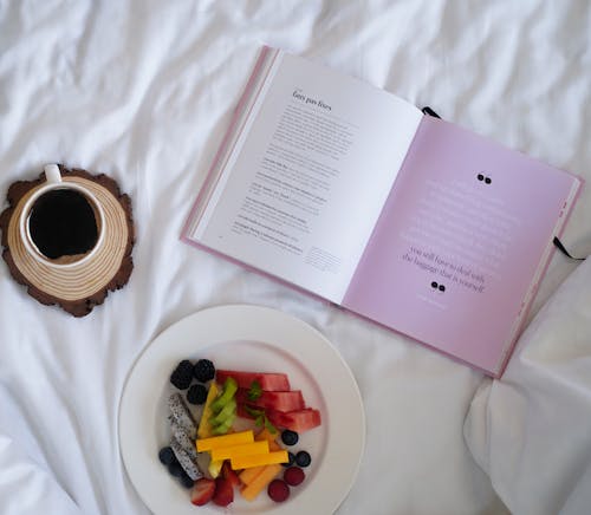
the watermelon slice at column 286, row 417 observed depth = 1.086 m.
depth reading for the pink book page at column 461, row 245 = 1.139 m.
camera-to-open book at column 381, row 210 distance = 1.146 m.
